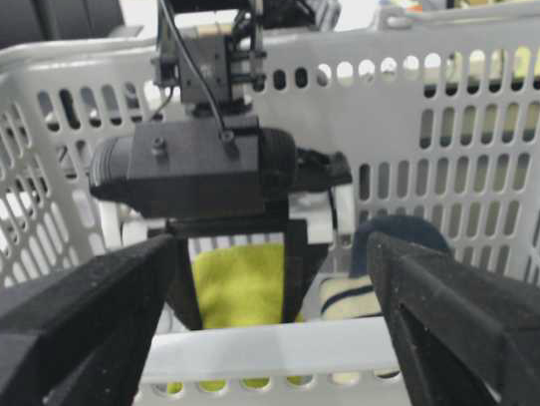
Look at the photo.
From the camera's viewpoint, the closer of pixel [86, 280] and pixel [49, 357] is pixel [49, 357].
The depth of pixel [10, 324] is 8.8 cm.
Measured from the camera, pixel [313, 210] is 31.4 cm away.
